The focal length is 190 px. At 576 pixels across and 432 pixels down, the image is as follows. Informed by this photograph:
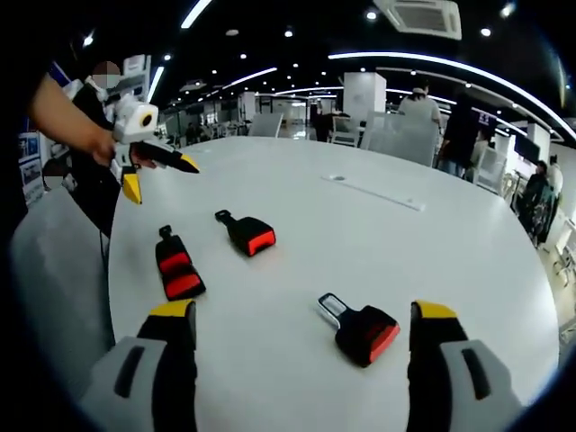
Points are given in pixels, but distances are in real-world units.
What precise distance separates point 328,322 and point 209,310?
13.1 centimetres

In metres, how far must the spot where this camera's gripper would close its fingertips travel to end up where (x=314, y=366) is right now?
0.070

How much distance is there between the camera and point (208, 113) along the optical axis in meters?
5.499

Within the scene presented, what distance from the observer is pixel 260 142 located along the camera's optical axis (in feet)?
3.884

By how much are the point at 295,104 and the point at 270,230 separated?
6.855 meters

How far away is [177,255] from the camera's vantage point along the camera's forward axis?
21.7 cm

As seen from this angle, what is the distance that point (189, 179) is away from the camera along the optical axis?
0.577m

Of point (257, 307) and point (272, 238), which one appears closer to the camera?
point (257, 307)

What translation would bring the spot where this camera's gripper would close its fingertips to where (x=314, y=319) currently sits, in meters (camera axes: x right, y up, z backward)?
(0.017, -0.041, -0.052)

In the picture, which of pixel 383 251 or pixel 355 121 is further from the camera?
pixel 355 121

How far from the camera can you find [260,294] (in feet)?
0.674

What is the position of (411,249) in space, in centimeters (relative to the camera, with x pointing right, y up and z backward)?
(19.2, -4.7, -26.7)

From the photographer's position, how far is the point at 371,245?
280mm

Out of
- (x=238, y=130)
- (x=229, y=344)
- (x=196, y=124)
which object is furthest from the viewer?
(x=196, y=124)

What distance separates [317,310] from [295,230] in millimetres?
153

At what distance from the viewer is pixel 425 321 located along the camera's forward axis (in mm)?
67

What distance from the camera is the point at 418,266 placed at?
23.3cm

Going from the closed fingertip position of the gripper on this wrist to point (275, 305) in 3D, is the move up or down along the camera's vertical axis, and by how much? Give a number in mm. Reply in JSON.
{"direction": "down", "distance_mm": 31}

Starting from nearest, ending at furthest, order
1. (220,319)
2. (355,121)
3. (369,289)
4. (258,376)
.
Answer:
(258,376)
(220,319)
(369,289)
(355,121)

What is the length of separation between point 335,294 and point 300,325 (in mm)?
57

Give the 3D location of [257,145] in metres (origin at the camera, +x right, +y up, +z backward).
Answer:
(-0.222, 0.460, -1.083)

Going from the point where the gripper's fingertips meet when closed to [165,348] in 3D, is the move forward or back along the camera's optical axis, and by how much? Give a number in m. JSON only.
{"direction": "back", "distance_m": 0.071}

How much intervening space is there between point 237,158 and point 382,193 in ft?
2.063

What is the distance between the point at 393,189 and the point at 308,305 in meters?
0.433

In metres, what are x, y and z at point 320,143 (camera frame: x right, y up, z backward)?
(0.167, 0.484, -1.118)

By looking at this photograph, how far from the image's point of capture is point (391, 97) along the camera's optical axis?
503.5cm

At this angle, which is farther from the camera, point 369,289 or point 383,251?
point 383,251
